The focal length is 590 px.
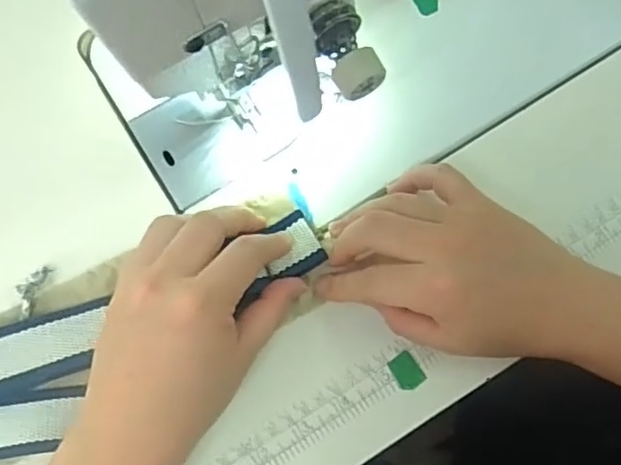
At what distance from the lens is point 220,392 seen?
0.908 ft

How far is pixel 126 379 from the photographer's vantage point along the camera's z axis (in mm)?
266

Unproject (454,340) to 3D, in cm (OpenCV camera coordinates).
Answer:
(7.3, 5.5, 28.9)

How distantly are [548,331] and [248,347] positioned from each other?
5.82 inches

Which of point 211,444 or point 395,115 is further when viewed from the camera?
point 395,115

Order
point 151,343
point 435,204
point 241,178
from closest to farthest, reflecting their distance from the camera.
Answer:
point 151,343 → point 435,204 → point 241,178

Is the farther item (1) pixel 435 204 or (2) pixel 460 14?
(2) pixel 460 14

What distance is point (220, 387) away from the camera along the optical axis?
0.905 feet

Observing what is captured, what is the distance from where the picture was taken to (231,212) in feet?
1.008

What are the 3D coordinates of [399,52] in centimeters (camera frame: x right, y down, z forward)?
(5.5, -11.0, 36.3)

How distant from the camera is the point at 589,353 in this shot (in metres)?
0.281

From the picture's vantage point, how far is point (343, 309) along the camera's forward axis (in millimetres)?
330

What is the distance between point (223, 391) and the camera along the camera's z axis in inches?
10.95

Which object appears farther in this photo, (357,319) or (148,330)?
(357,319)

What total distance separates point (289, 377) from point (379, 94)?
0.575 feet

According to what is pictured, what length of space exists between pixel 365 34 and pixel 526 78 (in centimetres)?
10.2

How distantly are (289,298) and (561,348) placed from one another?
142 mm

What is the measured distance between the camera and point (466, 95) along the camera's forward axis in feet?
1.167

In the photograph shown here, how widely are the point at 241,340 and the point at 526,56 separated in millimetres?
245

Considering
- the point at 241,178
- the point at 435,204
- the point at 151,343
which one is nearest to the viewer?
the point at 151,343

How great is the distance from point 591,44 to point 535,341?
198 mm

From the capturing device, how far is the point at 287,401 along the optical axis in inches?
12.56

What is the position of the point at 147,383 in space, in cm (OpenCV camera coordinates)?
(-7.1, 6.7, 26.2)
